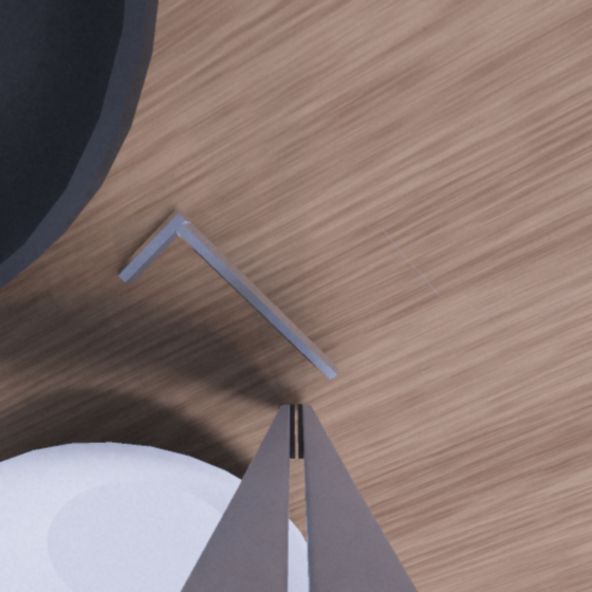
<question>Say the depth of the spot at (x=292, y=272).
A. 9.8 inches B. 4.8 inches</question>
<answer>B.</answer>
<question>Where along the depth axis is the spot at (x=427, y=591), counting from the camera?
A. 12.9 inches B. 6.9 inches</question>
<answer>B.</answer>
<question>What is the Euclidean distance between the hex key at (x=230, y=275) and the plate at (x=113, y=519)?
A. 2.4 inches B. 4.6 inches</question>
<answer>B.</answer>
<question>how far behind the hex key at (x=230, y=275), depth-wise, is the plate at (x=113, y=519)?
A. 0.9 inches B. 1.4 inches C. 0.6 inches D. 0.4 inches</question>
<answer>B.</answer>
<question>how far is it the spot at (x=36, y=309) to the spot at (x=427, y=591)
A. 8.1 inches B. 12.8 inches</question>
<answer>A.</answer>
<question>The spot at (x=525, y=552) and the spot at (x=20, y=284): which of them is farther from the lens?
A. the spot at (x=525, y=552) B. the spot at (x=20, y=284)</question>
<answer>A.</answer>
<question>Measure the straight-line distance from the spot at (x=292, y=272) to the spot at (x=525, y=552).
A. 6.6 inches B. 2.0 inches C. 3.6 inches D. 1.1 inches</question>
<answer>A.</answer>
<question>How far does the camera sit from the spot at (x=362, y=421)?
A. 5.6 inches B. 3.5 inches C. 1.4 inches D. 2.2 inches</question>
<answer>A.</answer>
